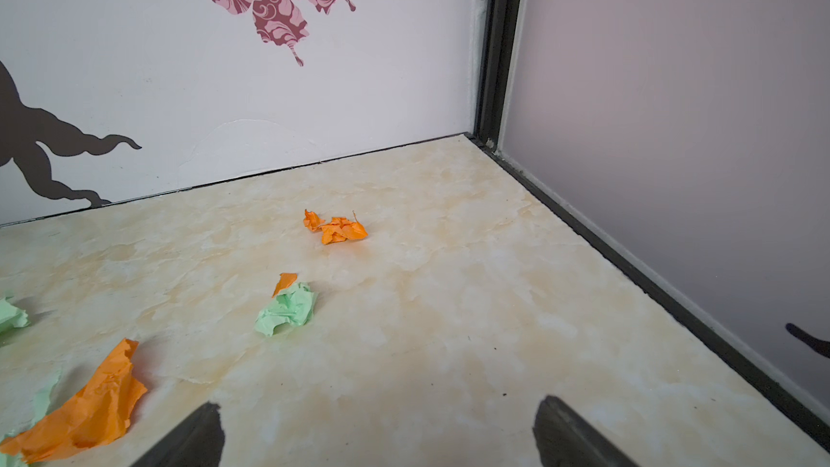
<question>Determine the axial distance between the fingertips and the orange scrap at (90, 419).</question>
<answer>about 6.0 cm</answer>
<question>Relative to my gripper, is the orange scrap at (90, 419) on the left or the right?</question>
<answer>left</answer>
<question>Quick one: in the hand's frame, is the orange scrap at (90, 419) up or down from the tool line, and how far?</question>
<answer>8.7 cm down</answer>
